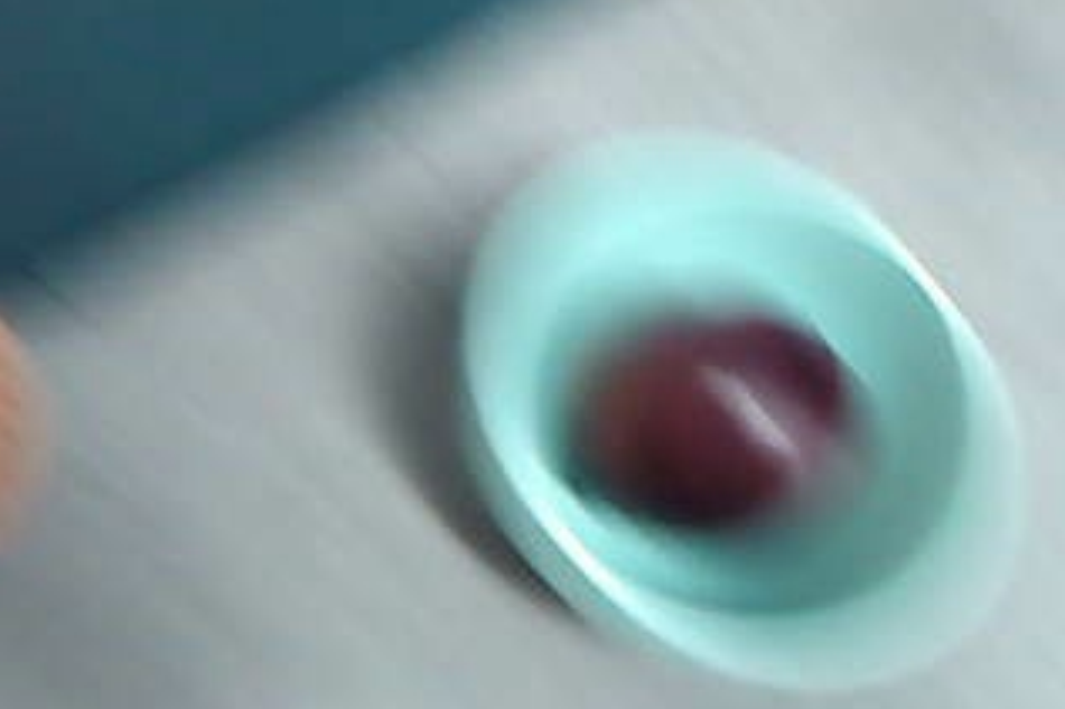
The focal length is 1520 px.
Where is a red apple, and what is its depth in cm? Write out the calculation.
Position in the image: (713, 414)
Endpoints: (579, 421), (855, 421)
Size in the image = 855 - 579 = 276 px
True size ≈ 6.2 cm
Distance from the camera = focal length · true size / size in the image = 1520 · 6.2 / 276 = 34.1 cm
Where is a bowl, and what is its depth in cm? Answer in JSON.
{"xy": [646, 230], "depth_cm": 36.0}
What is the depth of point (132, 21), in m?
0.375
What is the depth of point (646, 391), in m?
0.329
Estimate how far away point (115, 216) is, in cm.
35.3
